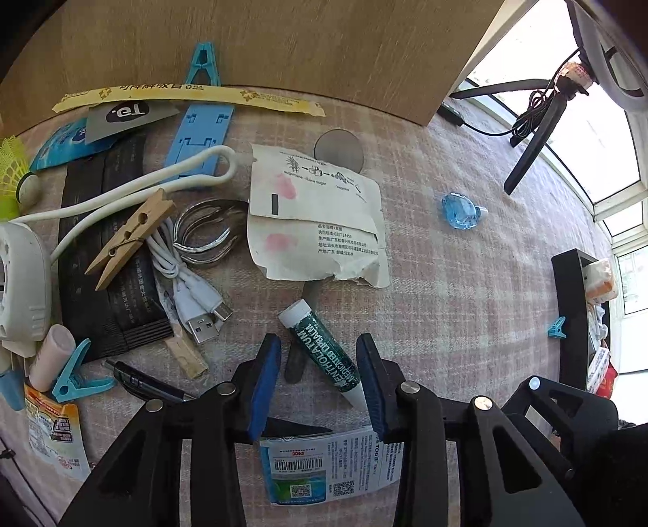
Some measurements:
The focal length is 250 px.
[request] The surface at (219, 388) further away than the green lip balm tube @ (322, 351)? True or false?
[reply] false
[request] The black pen @ (148, 383) further away than the surface at (516, 148)? True or false?
[reply] false
[request] The surface at (422, 160) further away than the surface at (382, 260)? True or false?
[reply] true
[request] The surface at (171, 93) further away than the surface at (120, 215)? True or false?
[reply] true
[request] Quick one: depth of the surface at (293, 203)?
[reply] 10.7 centimetres
